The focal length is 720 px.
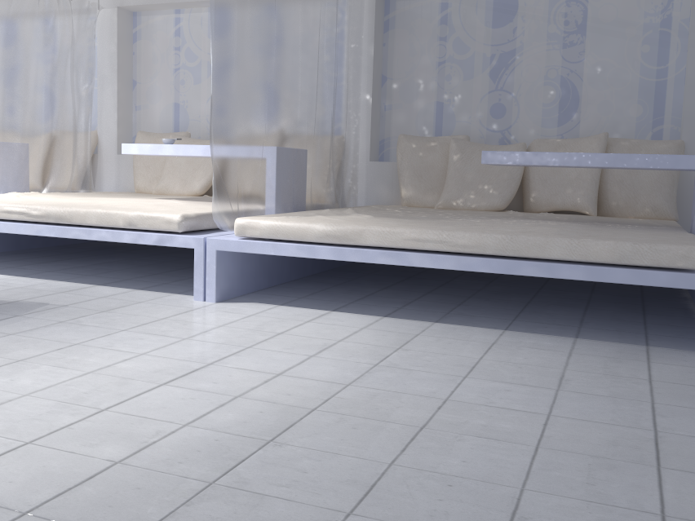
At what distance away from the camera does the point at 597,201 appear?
14.7 ft

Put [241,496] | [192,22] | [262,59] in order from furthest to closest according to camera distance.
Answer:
[192,22] → [262,59] → [241,496]

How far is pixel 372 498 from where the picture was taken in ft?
4.58

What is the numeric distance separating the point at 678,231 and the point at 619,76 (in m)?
1.73

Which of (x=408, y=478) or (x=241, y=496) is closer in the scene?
(x=241, y=496)

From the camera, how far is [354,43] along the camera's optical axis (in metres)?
4.90

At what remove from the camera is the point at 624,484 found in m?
1.50

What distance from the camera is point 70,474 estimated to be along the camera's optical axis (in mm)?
1452

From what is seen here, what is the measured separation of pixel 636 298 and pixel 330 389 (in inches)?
94.9

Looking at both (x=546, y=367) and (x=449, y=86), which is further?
(x=449, y=86)

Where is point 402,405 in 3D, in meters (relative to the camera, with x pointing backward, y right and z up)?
(-1.96, 0.15, -0.39)

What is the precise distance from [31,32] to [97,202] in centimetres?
182

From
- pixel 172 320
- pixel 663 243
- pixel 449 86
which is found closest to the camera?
pixel 663 243

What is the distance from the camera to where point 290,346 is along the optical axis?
2.56m

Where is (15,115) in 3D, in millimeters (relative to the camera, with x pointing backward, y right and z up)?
(-5022, -2321, 1016)

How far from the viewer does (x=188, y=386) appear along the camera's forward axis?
2.06 meters

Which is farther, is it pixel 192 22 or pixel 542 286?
pixel 192 22

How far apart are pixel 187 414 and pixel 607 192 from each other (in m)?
3.38

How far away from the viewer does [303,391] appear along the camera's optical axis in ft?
6.72

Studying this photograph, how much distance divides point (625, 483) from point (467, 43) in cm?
401

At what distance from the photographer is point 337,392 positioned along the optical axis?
2052 millimetres

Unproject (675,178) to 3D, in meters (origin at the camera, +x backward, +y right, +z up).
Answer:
(-4.34, 1.96, 0.49)

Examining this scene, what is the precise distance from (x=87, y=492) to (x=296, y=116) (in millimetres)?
2974
